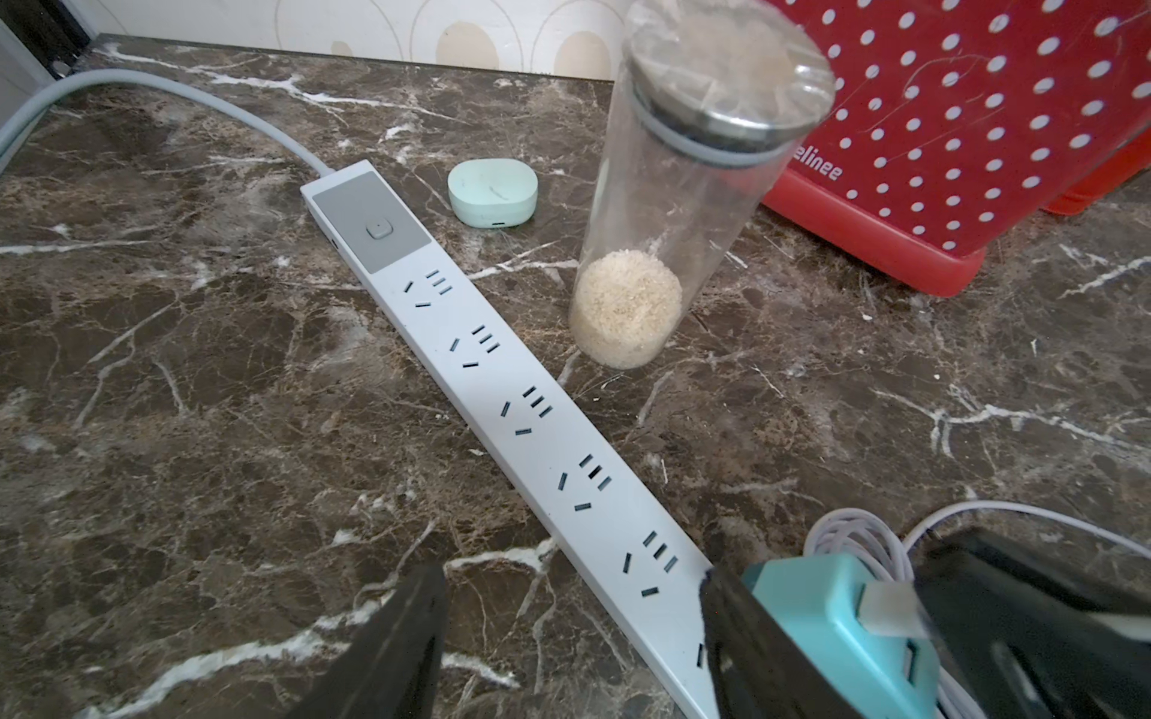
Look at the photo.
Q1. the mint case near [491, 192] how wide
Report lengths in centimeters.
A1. 5.7

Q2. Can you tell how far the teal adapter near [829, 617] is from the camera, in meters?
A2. 0.115

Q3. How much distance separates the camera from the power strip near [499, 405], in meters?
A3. 0.195

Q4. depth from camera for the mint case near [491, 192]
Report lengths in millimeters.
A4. 261

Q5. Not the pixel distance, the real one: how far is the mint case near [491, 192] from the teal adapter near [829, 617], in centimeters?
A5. 25.7

